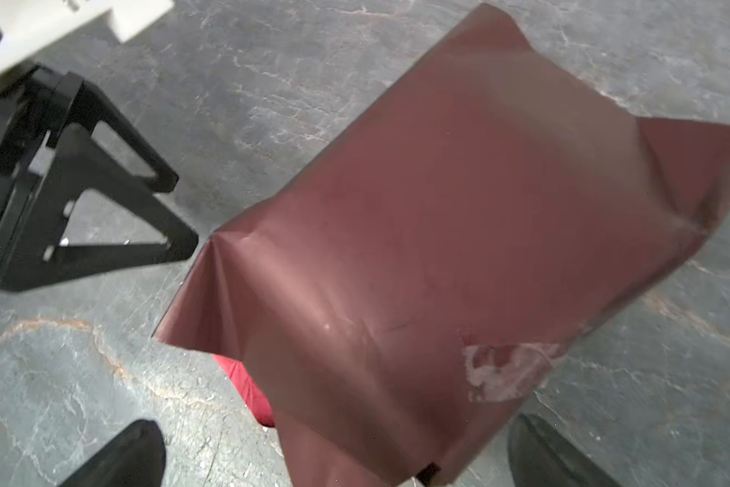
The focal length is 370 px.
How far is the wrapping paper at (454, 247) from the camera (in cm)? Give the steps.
Physical size ≈ 13.0 cm
Edges: (350, 126), (554, 364)
Size in pixels = √((554 − 350)² + (364 − 126)²) = 313 px
Distance = focal length × physical size / size in pixels = 370 × 13.0 / 313 = 15.4 cm
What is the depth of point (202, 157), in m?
0.30
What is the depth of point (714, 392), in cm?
19.5
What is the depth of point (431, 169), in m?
0.17
